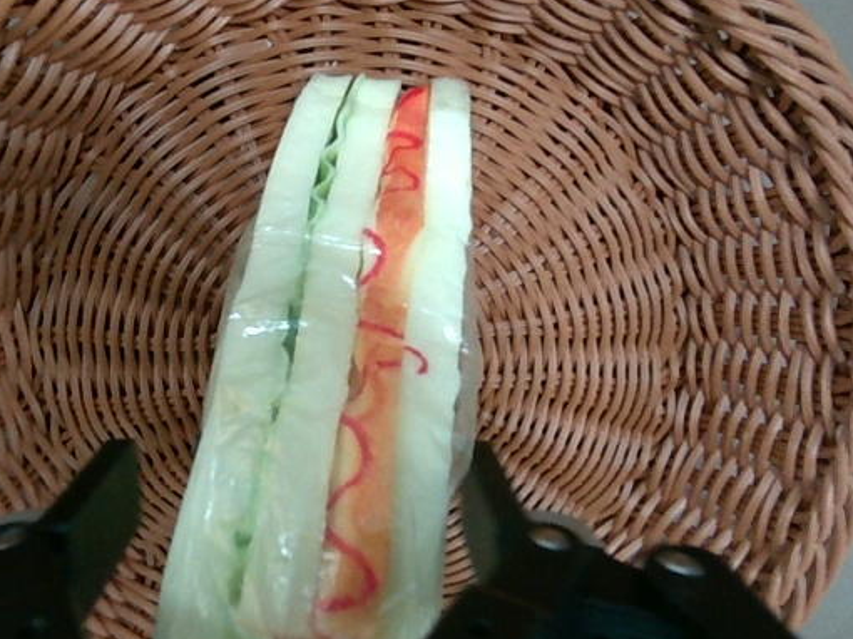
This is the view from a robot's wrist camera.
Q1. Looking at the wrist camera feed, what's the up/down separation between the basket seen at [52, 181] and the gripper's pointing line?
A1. 67 mm up.

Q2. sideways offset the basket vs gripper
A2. 81 mm left.

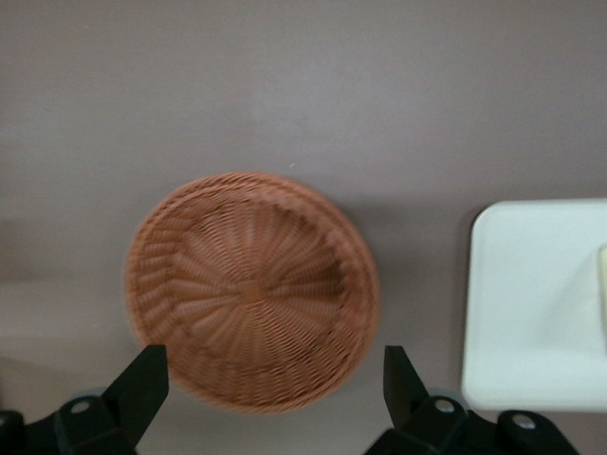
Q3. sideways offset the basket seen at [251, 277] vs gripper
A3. 53 mm left.

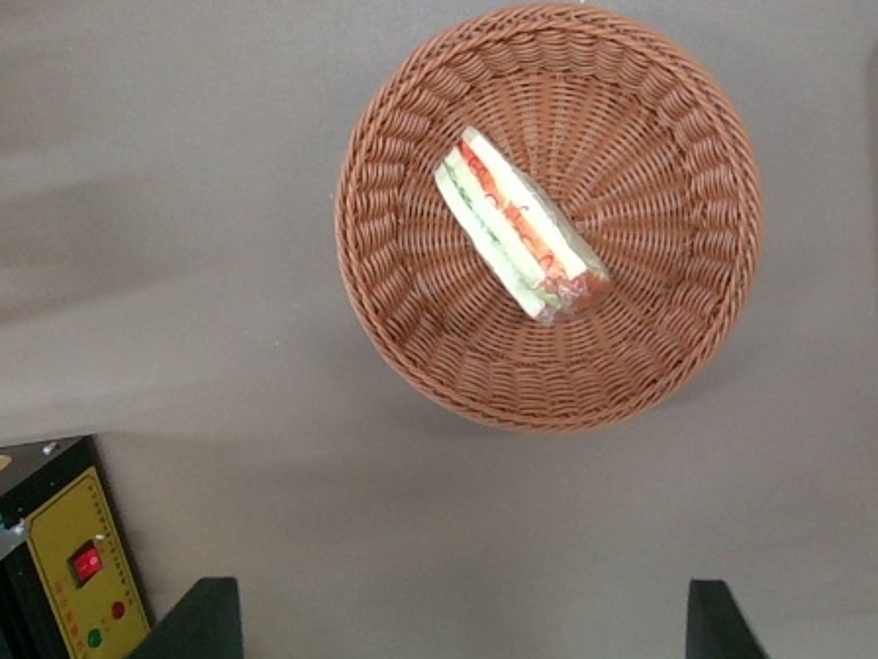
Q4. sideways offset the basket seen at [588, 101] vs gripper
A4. 58 mm right.

